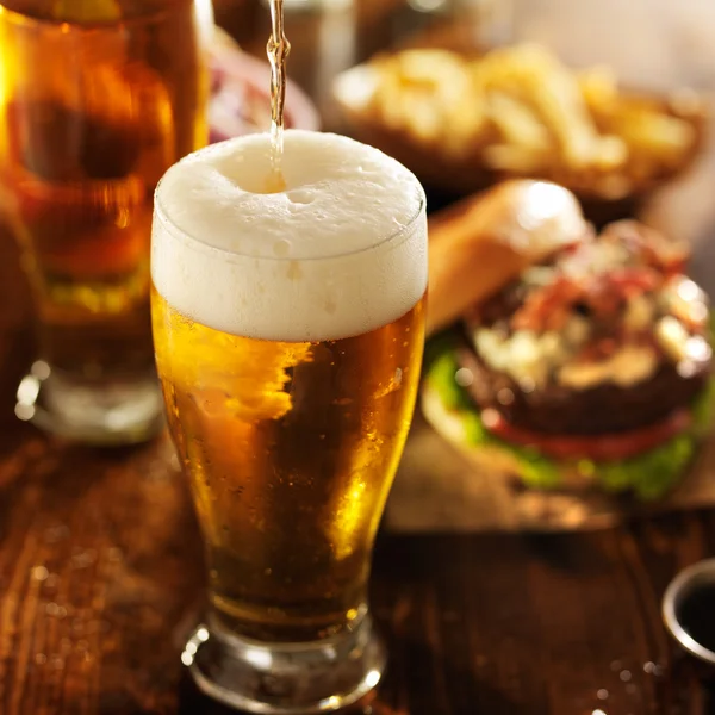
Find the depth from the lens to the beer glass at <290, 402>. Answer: Approximately 59.2 centimetres.
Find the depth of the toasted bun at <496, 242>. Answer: Approximately 79.9 centimetres.
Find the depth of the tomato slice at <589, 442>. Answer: Approximately 78.0 centimetres.
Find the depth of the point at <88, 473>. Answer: Approximately 74.2 centimetres.
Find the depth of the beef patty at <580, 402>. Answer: Approximately 77.2 centimetres.
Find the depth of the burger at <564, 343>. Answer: Approximately 77.7 centimetres.
